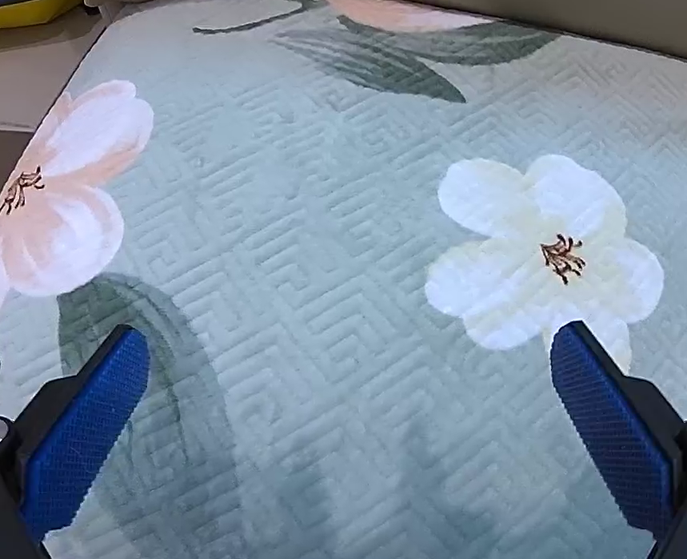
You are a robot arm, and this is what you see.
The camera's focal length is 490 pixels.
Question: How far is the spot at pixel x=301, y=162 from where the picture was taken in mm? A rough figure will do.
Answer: 261 mm.

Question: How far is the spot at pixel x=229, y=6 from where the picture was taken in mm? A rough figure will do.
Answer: 318 mm.

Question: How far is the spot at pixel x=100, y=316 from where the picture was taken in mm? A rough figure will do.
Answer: 220 mm.

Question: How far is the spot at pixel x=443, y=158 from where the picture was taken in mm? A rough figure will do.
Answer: 265 mm.

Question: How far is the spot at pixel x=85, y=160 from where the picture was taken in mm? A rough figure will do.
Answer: 261 mm.

